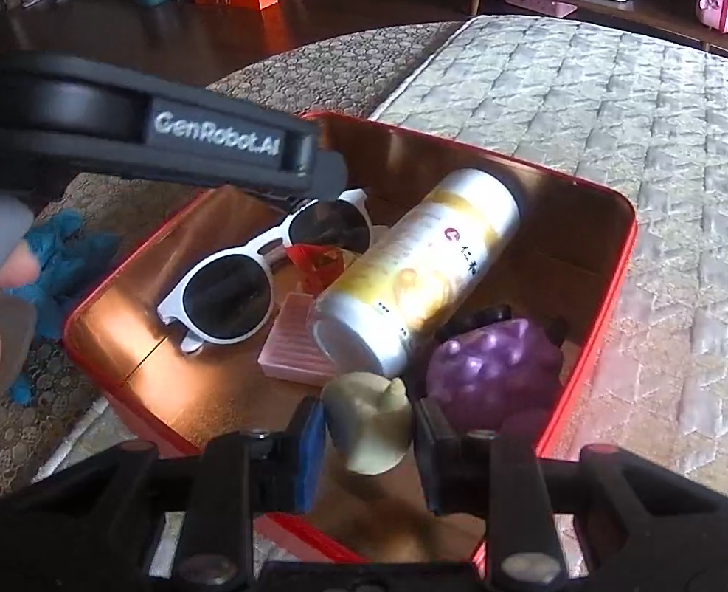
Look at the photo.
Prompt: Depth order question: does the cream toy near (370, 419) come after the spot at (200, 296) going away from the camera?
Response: no

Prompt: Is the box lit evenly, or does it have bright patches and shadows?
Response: Bright patches and shadows

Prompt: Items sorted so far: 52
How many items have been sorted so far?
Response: So far, 52 items have been sorted.

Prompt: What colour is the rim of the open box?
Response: The rim of the box is red.

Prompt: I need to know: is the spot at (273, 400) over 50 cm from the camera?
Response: no

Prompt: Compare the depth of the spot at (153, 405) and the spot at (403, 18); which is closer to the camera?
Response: spot at (153, 405)

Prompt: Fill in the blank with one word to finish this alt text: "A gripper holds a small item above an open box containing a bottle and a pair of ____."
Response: Sunglasses

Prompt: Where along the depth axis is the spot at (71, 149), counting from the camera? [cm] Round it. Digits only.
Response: 9

